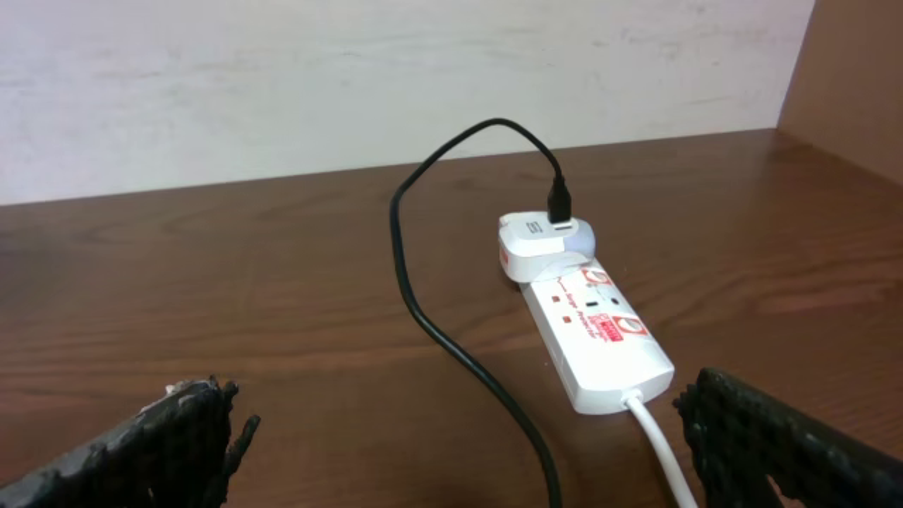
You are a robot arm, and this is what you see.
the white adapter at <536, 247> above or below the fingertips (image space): Above.
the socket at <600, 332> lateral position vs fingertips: Right 9.6 cm.
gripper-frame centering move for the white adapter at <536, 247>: Right 6.3 cm / down 6.3 cm.
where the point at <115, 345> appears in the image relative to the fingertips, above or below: Above.
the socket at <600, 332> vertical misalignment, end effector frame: Down 9.5 cm.
